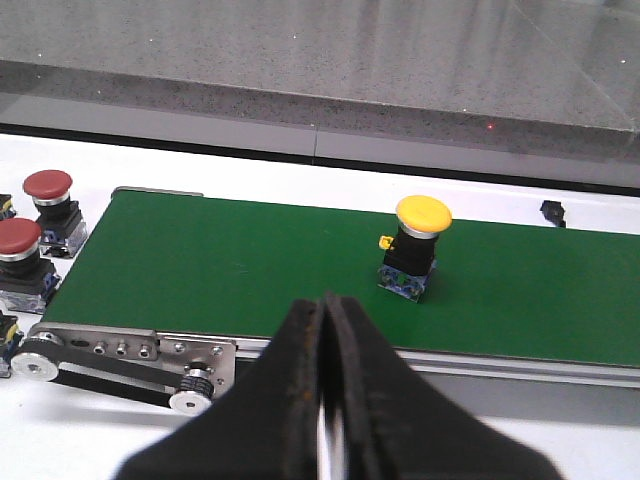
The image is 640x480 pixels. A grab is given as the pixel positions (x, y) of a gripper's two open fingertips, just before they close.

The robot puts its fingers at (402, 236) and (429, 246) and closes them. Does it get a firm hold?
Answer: No

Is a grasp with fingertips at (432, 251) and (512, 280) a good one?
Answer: No

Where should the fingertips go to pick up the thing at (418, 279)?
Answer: [[374, 231], [456, 255]]

